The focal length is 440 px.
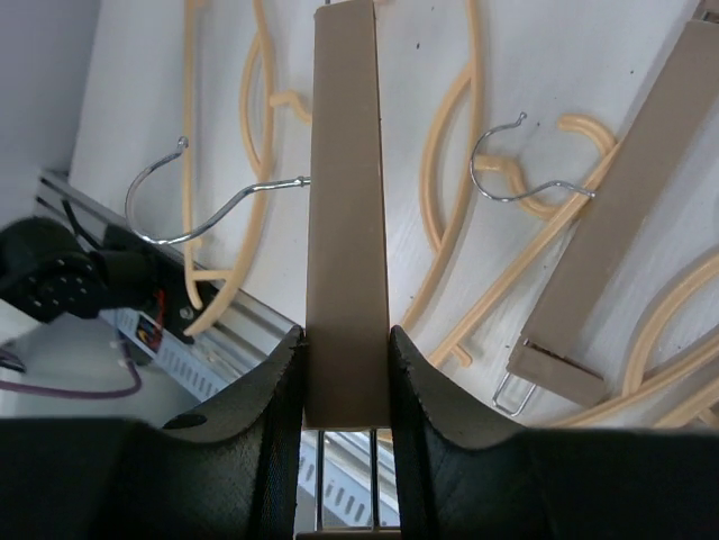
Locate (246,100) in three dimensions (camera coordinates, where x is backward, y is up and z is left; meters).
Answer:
(-0.410, 0.162, 0.106)

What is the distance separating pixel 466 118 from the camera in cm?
30.8

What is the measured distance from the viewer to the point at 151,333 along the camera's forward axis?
0.494 m

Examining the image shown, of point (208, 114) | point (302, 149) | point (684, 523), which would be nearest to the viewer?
point (684, 523)

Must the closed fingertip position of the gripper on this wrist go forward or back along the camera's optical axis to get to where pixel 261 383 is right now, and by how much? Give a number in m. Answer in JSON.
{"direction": "back", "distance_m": 0.054}

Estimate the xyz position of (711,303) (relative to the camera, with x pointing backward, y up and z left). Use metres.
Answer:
(-0.237, -0.016, -0.192)

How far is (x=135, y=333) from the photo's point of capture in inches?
20.07

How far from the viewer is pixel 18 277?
1.171 feet

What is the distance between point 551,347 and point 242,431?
0.241m

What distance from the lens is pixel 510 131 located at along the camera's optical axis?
293 mm

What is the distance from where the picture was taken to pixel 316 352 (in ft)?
0.447

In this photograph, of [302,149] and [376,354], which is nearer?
[376,354]

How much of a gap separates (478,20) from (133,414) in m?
0.540

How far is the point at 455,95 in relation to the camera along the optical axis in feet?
1.010

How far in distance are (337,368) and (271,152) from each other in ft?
1.011

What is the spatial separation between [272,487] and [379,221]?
9.4cm

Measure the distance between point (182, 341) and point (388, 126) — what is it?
30.3 cm

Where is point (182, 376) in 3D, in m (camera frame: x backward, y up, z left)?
(-0.465, -0.109, 0.188)

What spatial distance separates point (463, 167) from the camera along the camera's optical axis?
30.6cm

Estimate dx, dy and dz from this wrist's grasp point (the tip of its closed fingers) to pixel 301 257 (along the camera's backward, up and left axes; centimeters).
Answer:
(-23.6, 3.5, 4.7)

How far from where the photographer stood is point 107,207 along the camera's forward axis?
21.50 inches

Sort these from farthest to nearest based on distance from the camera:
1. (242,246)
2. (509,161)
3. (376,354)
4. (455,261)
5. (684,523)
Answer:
(242,246) → (455,261) → (509,161) → (376,354) → (684,523)

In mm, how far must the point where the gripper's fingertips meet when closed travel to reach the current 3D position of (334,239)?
32

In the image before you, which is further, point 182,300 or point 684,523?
point 182,300

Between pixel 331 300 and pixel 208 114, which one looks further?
pixel 208 114

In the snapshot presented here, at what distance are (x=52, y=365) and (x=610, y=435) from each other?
760mm

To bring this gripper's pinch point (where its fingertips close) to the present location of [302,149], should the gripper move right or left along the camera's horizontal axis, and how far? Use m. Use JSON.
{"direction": "left", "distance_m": 0.046}
